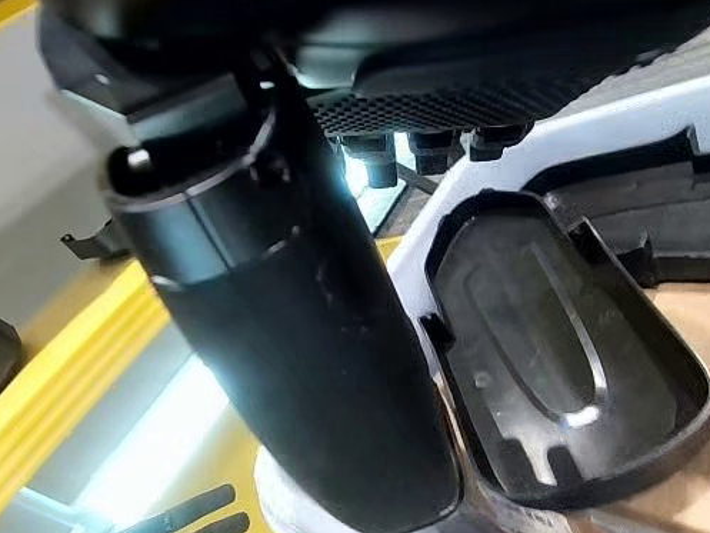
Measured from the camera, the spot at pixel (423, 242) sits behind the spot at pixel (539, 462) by 7.9 in.
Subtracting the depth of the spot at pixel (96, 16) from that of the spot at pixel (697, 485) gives 5.2 in.
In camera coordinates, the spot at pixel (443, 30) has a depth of 2.0 in.
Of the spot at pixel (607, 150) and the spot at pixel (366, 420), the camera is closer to the spot at pixel (366, 420).
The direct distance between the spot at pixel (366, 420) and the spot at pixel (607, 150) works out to 15.7 in.
